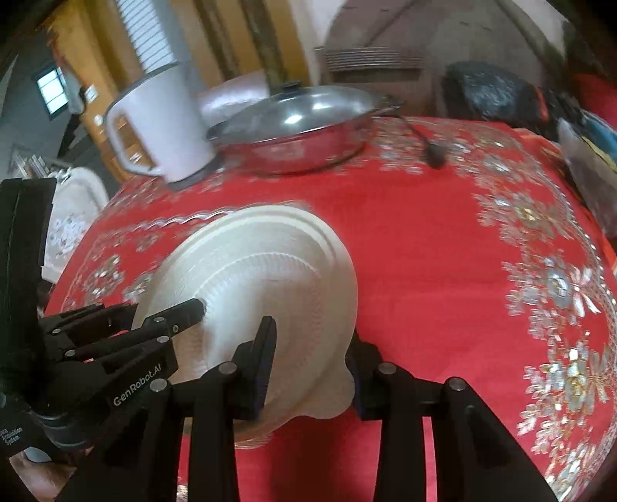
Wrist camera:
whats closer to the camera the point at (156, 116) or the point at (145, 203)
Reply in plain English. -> Looking at the point at (156, 116) and the point at (145, 203), what sits nearer the lens is the point at (156, 116).
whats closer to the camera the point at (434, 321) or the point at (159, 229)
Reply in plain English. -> Looking at the point at (434, 321) and the point at (159, 229), what sits nearer the lens is the point at (434, 321).
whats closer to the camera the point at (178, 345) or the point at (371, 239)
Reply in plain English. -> Looking at the point at (178, 345) and the point at (371, 239), what sits nearer the lens is the point at (178, 345).
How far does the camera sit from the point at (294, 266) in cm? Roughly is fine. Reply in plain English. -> The camera sees the point at (294, 266) at a depth of 16cm.
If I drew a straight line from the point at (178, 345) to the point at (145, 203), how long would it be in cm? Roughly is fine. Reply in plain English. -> The straight-line distance between the point at (178, 345) and the point at (145, 203) is 45cm.
